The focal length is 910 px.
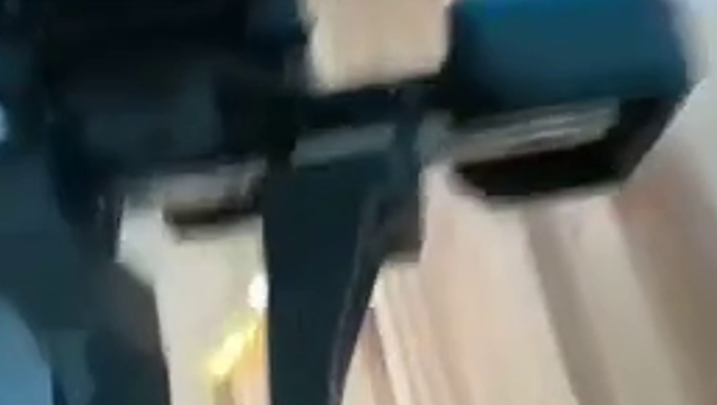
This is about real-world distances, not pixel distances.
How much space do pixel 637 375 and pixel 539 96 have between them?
275mm

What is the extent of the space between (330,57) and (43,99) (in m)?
0.415

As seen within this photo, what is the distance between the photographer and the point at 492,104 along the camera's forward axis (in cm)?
16.3

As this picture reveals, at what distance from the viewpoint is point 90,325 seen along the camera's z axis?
168 millimetres

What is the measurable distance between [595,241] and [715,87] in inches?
3.46

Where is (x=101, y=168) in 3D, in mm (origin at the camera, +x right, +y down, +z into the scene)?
(-48, -6, 166)

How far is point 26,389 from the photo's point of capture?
5.834 ft

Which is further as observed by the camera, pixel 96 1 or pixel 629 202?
pixel 629 202

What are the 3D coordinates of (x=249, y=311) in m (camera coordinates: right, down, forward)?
(-0.064, 0.064, 0.525)

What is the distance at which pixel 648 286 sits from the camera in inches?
16.40

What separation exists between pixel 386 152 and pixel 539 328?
0.958ft

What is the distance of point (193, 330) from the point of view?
0.543 m

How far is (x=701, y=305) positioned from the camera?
40.2 centimetres

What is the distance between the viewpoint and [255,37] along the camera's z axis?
0.161 metres

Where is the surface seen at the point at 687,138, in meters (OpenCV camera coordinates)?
(0.150, -0.028, 0.435)

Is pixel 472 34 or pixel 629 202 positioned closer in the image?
pixel 472 34

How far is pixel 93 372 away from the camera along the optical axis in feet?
0.558

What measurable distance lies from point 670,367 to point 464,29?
0.280 metres

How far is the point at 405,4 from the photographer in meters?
0.554

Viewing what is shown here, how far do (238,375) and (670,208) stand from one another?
24.7 cm
